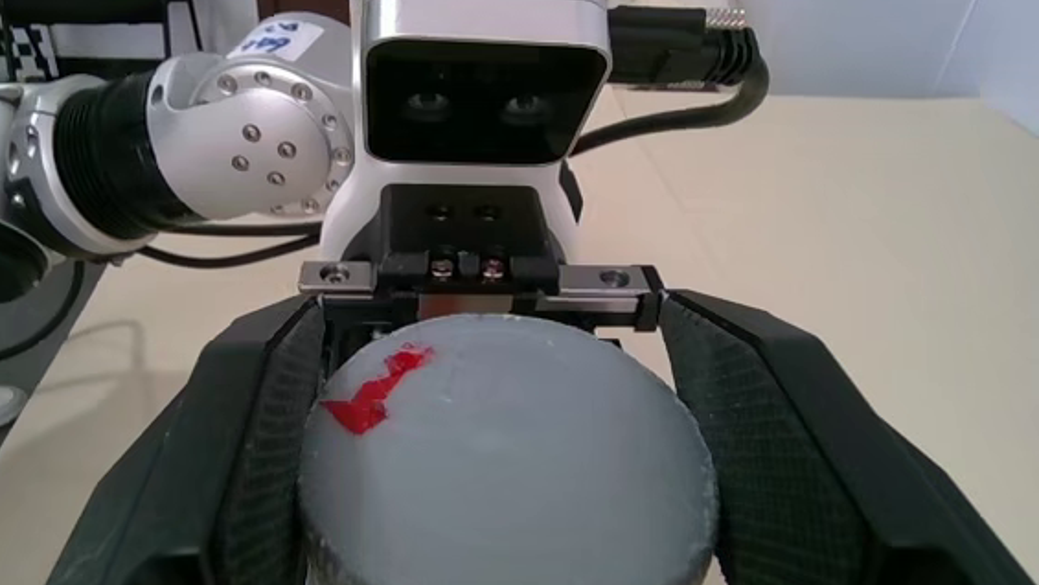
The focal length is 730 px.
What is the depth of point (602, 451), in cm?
8.1
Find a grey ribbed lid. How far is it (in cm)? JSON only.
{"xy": [510, 482], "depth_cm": 7.8}
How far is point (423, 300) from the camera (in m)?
0.14
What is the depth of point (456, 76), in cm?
12.5
